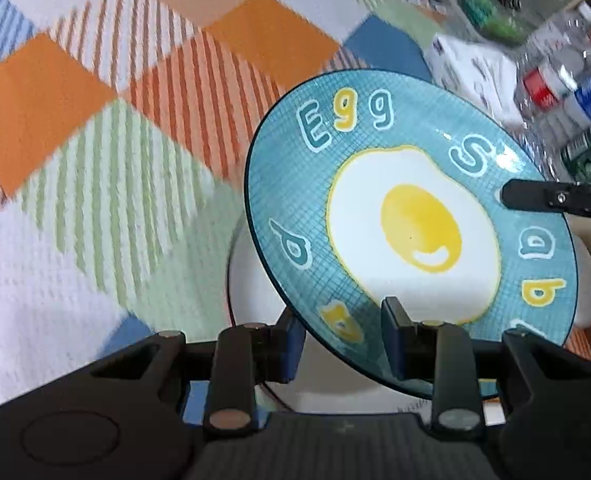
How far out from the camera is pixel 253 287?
0.760 feet

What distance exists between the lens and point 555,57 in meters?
0.41

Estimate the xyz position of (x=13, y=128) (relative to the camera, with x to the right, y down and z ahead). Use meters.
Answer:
(-0.228, -0.082, 0.242)

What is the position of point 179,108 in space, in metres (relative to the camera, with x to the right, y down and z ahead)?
(-0.100, -0.109, 0.307)

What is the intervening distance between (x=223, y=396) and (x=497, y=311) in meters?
0.16

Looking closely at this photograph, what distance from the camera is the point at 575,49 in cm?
37.7

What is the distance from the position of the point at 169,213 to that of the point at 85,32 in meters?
0.21

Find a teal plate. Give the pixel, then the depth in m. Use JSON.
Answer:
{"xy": [411, 227], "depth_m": 0.201}

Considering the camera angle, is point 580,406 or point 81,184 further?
point 81,184

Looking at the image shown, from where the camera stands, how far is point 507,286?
191 millimetres

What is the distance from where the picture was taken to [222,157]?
0.30 metres

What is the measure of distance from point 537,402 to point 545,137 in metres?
0.52

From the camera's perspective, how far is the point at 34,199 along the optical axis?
23.4 centimetres

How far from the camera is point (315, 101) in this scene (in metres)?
0.19

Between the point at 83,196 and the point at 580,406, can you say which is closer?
the point at 580,406

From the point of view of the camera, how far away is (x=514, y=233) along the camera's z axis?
206 millimetres

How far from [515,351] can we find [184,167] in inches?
10.41

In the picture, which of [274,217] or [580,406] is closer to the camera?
[580,406]

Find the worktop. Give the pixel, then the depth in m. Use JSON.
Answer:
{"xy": [75, 101], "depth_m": 0.271}
